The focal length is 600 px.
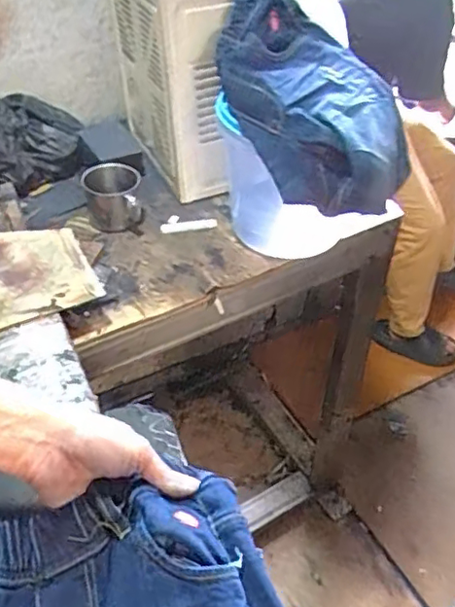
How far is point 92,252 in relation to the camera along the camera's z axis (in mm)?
859

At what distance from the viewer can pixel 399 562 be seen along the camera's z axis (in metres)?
1.39

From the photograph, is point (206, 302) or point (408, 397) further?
point (408, 397)

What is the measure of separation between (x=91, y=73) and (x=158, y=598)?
940 mm

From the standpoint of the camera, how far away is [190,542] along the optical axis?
447 mm

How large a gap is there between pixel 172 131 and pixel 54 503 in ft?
1.91

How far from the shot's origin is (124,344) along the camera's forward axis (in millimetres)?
780

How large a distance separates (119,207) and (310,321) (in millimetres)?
917

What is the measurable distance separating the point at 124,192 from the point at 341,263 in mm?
345

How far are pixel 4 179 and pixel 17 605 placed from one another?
0.69 metres

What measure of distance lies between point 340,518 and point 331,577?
13.5 centimetres

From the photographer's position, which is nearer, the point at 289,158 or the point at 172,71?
the point at 289,158

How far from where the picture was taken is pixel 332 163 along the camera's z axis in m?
0.66

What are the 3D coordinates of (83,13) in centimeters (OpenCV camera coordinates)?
(-24.9, -50.1, 102.8)

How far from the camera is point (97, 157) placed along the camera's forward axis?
97.2 centimetres

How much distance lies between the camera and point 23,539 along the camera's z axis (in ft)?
1.51

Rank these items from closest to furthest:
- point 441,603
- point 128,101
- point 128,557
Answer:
point 128,557
point 128,101
point 441,603

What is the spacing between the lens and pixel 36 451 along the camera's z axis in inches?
17.40

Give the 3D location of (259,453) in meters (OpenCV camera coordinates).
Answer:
(0.083, 0.392, 1.556)

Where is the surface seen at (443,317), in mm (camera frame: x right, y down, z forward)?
(646, 42, 1761)

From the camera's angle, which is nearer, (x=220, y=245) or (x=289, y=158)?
(x=289, y=158)

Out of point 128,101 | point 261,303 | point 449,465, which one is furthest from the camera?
point 449,465

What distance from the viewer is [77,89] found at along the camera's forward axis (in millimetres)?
1134
